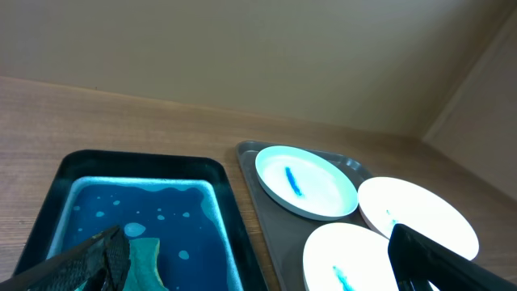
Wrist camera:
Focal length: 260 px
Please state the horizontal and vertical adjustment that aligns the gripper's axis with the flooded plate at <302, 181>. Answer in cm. Right: 7.6 cm / down: 18.8 cm
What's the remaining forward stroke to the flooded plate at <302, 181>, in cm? About 31.8 cm
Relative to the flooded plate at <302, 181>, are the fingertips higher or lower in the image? Lower
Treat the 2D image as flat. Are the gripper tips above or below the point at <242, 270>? Above
